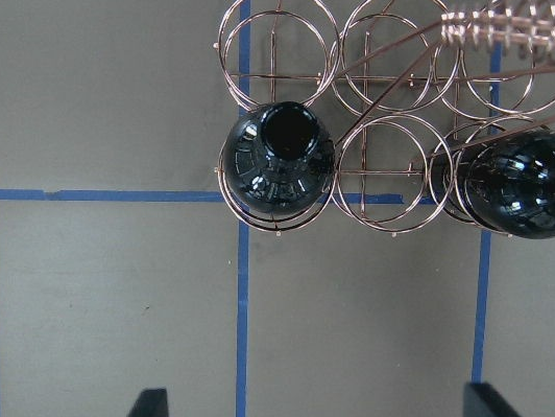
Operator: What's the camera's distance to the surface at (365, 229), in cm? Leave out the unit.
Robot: 46.8
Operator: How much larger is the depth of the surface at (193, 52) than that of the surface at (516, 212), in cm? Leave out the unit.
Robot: 14.5
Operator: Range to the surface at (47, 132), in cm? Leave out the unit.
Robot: 45.2
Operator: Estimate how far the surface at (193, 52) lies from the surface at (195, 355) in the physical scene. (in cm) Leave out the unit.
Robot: 29.1
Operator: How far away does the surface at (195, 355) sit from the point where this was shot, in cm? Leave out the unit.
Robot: 47.6
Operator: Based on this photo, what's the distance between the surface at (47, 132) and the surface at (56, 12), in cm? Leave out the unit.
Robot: 10.9
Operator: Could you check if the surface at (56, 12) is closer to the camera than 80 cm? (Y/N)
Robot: Y
